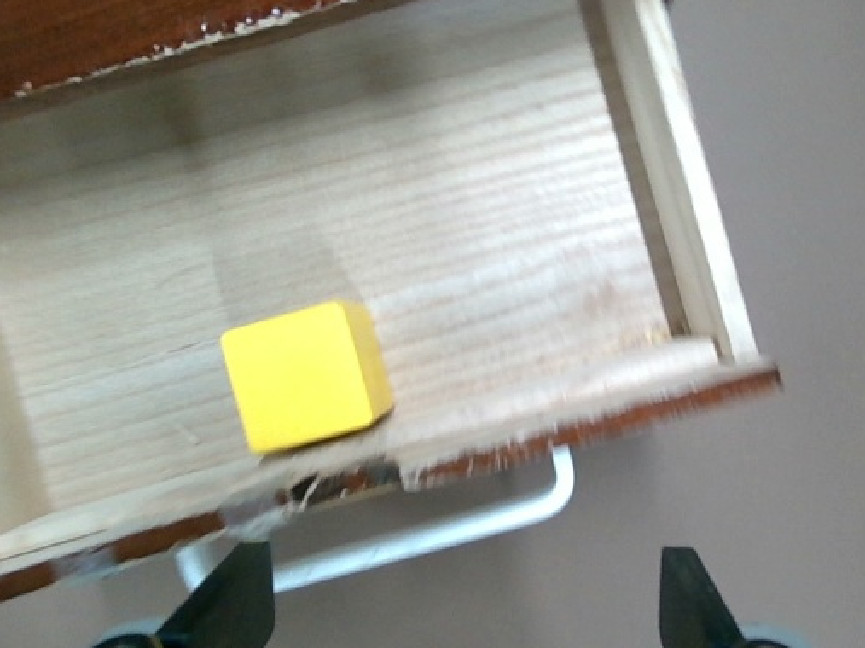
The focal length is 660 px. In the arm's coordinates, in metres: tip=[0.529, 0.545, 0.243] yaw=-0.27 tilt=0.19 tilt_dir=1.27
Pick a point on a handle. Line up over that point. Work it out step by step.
Handle: at (461, 526)
Going straight down, the gripper lands at: (494, 448)
Gap right in the image ≈ -0.011 m
Gap up in the image ≈ -0.017 m
Image right, in the arm's axes = (cos(yaw), sin(yaw)) = (cos(-0.27), sin(-0.27)) = (0.964, -0.267)
Image up, in the arm's axes = (-sin(yaw), cos(yaw)) = (0.267, 0.964)
Move = gap right * image right + gap up * image up = -0.011 * (0.964, -0.267) + (-0.017) * (0.267, 0.964) = (-0.015, -0.013) m
Goal = tip + move = (0.529, 0.545) + (-0.015, -0.013) = (0.514, 0.532) m
Distance to move = sqrt((-0.015)^2 + (-0.013)^2) = 0.01985 m
Lined up before the move (within 0.02 m)? 0.01985 < 0.02, so yes
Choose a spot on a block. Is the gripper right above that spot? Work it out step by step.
Block: at (304, 376)
Going straight down, the gripper lands at: (494, 448)
Gap right in the image ≈ -0.068 m
Gap up in the image ≈ 0.047 m
Image right, in the arm's axes = (cos(yaw), sin(yaw)) = (cos(-0.27), sin(-0.27)) = (0.964, -0.267)
Image up, in the arm's axes = (-sin(yaw), cos(yaw)) = (0.267, 0.964)
Move = gap right * image right + gap up * image up = -0.068 * (0.964, -0.267) + 0.047 * (0.267, 0.964) = (-0.053, 0.063) m
Goal = tip + move = (0.529, 0.545) + (-0.053, 0.063) = (0.476, 0.608) m
Distance to move = sqrt((-0.053)^2 + 0.063^2) = 0.082 m
Lined up (within 0.02 m)? 0.082 >= 0.02, so no
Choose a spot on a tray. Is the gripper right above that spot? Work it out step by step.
Tray: at (478, 219)
Going straight down, the gripper lands at: (494, 448)
Gap right in the image ≈ -0.003 m
Gap up in the image ≈ 0.117 m
Image right, in the arm's axes = (cos(yaw), sin(yaw)) = (cos(-0.27), sin(-0.27)) = (0.964, -0.267)
Image up, in the arm's axes = (-sin(yaw), cos(yaw)) = (0.267, 0.964)
Move = gap right * image right + gap up * image up = -0.003 * (0.964, -0.267) + 0.117 * (0.267, 0.964) = (0.028, 0.114) m
Goal = tip + move = (0.529, 0.545) + (0.028, 0.114) = (0.557, 0.659) m
Distance to move = sqrt(0.028^2 + 0.114^2) = 0.117 m
Lined up (within 0.02 m)? 0.117 >= 0.02, so no
